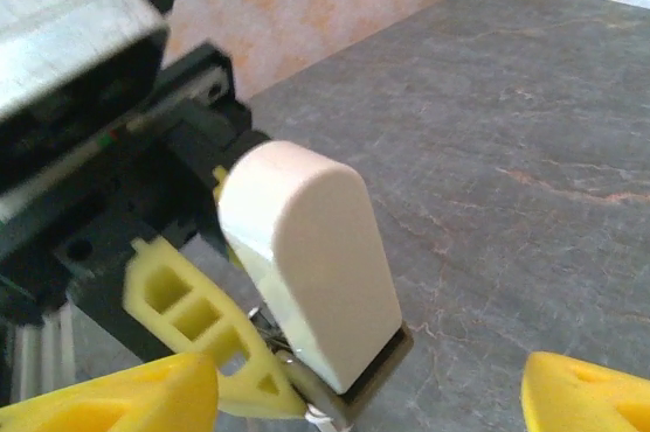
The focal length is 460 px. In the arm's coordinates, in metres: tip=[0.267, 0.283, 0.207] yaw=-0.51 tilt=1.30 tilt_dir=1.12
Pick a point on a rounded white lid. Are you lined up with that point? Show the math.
Rounded white lid: pixel (312, 265)
Spot straight below the gripper: below the image
Gap right in the image ~ -0.003 m
Gap up in the image ~ 0.005 m
Image right, in the arm's axes = (cos(yaw), sin(yaw)) = (cos(-0.51), sin(-0.51)) = (0.873, -0.488)
Image up, in the arm's axes = (-sin(yaw), cos(yaw)) = (0.488, 0.873)
Move = gap right * image right + gap up * image up = -0.003 * (0.873, -0.488) + 0.005 * (0.488, 0.873) = (0.000, 0.006) m
New position = tip + move = (0.267, 0.283) + (0.000, 0.006) = (0.267, 0.289) m
Length of the move = sqrt(0.000**2 + 0.006**2) = 0.006 m
Lined up (within 0.02 m)? 0.006 < 0.02, so yes
